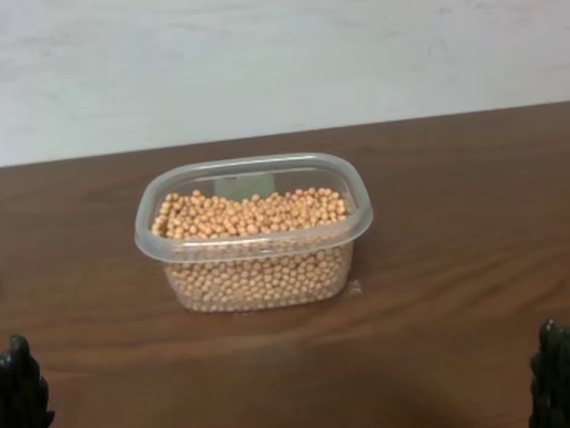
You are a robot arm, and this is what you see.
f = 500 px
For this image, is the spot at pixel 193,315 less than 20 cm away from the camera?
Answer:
no
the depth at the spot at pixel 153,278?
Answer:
approx. 39.8 cm
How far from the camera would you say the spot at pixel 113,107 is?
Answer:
approx. 57.9 cm
